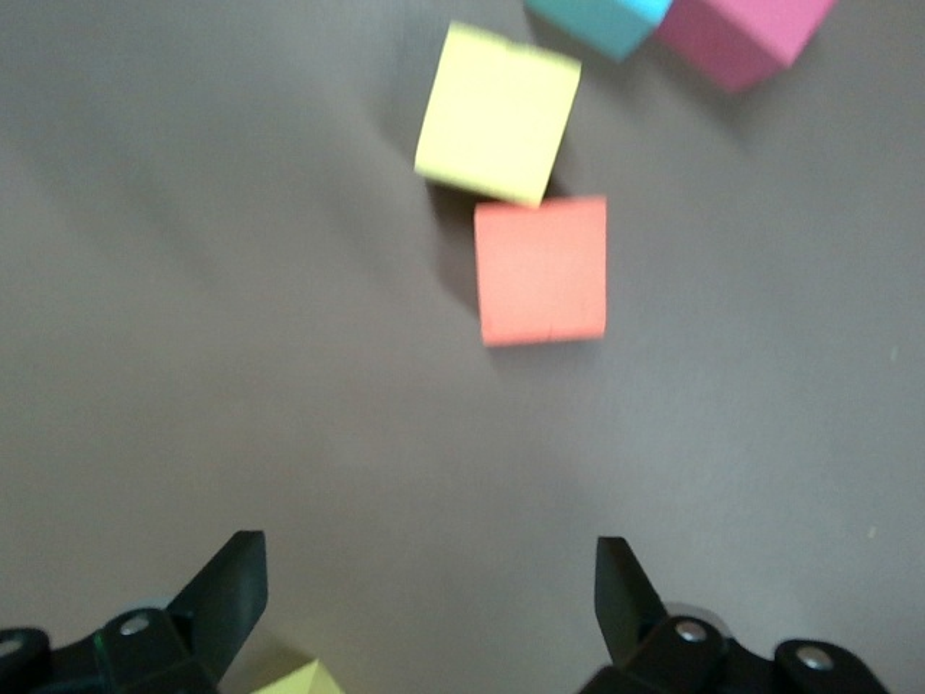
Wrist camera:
1. On the image's horizontal axis, does the pink block at (740,42) fall left or right of the yellow block at (502,97)?
right
2. Suppose the gripper slides to the right. Is it moving away from the light blue block at (614,28)? True or false?
false
3. If the gripper travels 0.07 m the way it's pointing, do its fingertips pass the point level with the pink block at (740,42)? True or false?
false
4. Moving the gripper 0.2 m ahead, are its fingertips left short of the light blue block at (614,28)? True or false?
false
